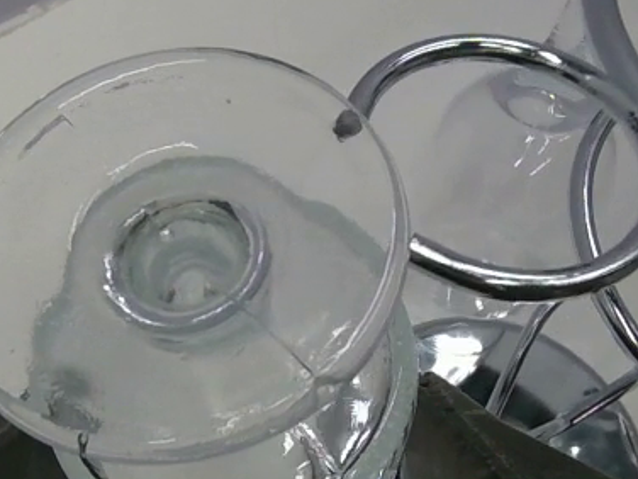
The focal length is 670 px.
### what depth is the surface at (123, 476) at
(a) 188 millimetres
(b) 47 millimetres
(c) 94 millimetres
c

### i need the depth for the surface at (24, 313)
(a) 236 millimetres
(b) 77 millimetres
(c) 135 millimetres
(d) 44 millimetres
b

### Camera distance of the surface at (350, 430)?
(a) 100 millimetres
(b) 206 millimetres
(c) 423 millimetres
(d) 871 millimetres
a

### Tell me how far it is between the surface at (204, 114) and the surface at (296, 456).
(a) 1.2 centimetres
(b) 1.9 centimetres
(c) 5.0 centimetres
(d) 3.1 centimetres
c

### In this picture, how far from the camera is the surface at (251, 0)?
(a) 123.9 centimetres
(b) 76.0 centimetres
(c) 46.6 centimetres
c

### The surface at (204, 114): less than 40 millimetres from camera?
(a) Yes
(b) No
b

